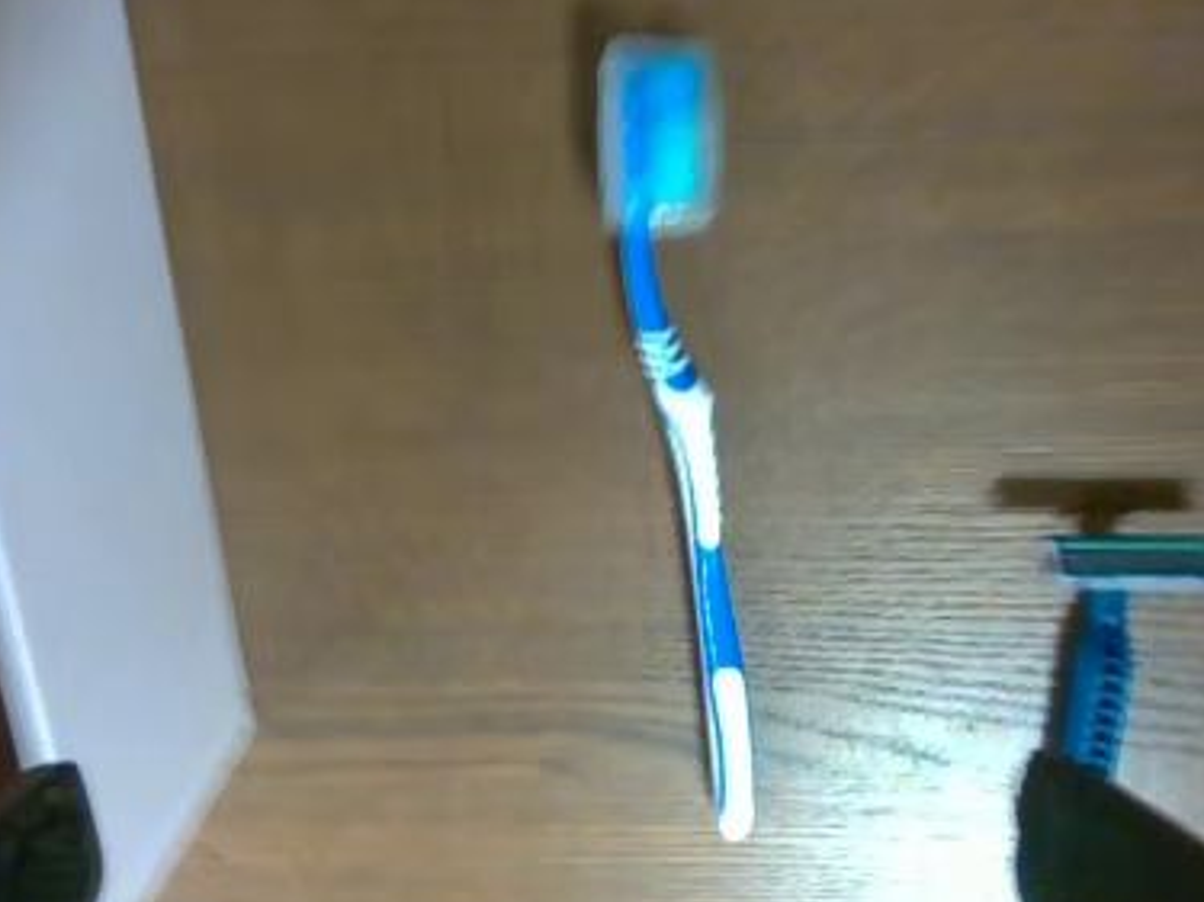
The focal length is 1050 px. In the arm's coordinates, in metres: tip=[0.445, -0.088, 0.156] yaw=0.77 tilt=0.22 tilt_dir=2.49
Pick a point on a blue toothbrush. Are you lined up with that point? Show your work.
Blue toothbrush: pixel (656, 110)
Spot straight below the gripper: (554, 447)
Offset right in the picture: about 0.021 m
Offset up in the picture: about 0.075 m
Picture right, in the arm's axes = (cos(yaw), sin(yaw)) = (cos(0.77), sin(0.77)) = (0.718, 0.696)
Picture up, in the arm's axes = (-sin(yaw), cos(yaw)) = (-0.696, 0.718)
Move = offset right * picture right + offset up * picture up = 0.021 * (0.718, 0.696) + 0.075 * (-0.696, 0.718) = (-0.037, 0.068) m
New position = tip + move = (0.445, -0.088) + (-0.037, 0.068) = (0.408, -0.020) m
Distance to move = sqrt((-0.037)^2 + 0.068^2) = 0.077 m
Lined up (within 0.02 m)? 0.077 >= 0.02, so no
